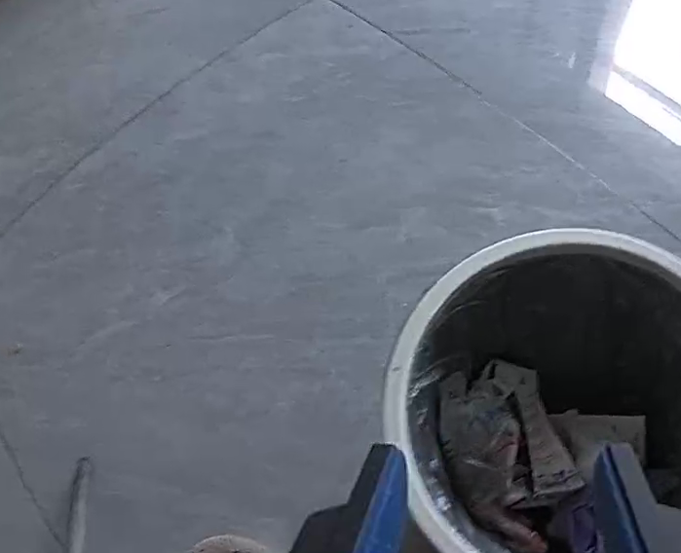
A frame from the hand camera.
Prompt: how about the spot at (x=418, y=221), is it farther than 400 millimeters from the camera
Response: yes

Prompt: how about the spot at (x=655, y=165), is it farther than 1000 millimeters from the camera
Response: no

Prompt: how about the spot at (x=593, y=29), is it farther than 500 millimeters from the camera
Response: yes

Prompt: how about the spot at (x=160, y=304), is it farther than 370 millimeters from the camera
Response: yes

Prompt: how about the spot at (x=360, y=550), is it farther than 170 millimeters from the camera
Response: no

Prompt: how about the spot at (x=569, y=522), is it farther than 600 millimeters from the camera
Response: no

